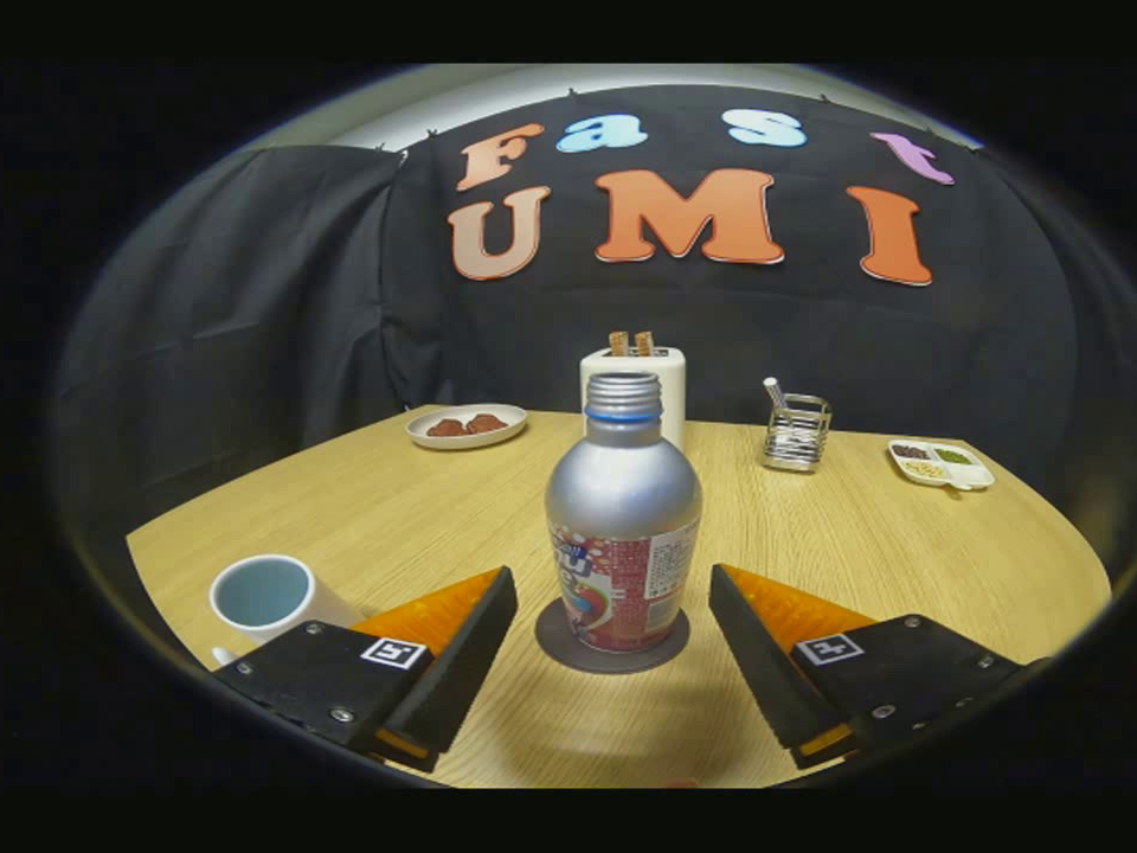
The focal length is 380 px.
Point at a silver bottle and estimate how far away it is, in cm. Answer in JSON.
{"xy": [623, 521], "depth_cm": 14.9}
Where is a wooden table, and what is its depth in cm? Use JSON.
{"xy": [900, 557], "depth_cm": 24.3}
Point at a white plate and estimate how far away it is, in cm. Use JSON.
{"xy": [467, 425], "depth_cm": 65.4}
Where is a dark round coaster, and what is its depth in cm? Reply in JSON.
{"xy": [609, 662], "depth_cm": 18.4}
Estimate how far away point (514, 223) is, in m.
0.754
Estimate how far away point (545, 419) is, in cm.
73.5
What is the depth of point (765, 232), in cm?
57.5
